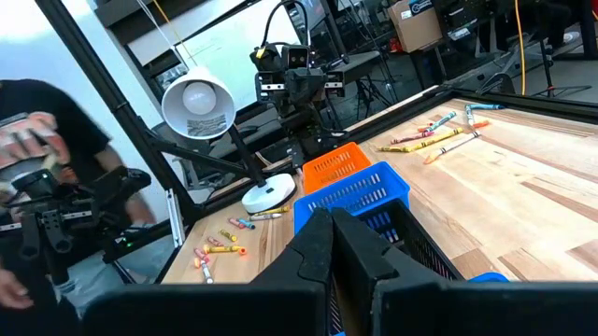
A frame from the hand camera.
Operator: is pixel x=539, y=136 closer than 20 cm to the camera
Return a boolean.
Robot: false
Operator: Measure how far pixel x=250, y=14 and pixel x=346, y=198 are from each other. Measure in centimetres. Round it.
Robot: Approximately 307 cm.
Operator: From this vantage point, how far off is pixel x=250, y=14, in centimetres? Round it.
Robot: I'd say 302 cm.
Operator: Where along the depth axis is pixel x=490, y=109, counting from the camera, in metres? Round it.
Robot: Close to 0.58 m.
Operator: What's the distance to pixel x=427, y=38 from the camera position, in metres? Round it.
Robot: Pixel x=427, y=38 sits about 2.23 m away.
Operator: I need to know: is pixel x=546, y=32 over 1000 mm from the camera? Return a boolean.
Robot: true
